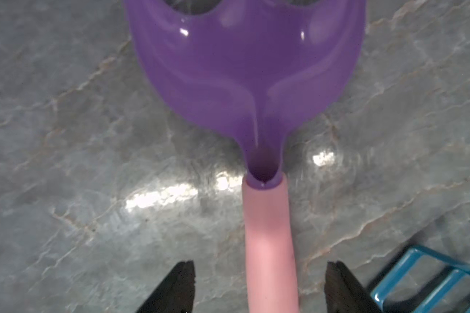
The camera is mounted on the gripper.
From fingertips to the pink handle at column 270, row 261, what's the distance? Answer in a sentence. The pink handle at column 270, row 261 lies roughly 0.007 m from the fingertips.
